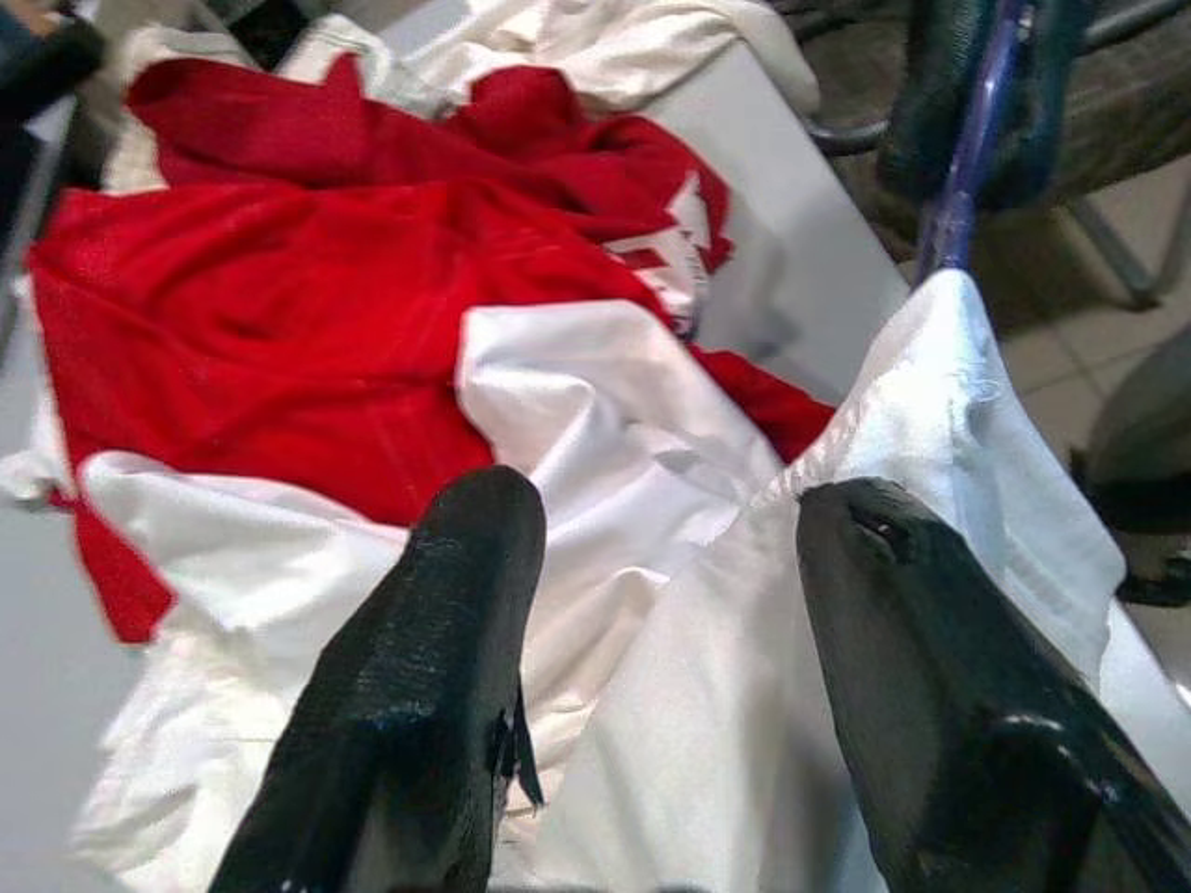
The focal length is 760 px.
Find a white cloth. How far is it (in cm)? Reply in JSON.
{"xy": [622, 51], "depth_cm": 49.6}
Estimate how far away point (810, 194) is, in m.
0.426
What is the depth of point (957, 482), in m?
0.112
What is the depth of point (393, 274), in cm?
36.0
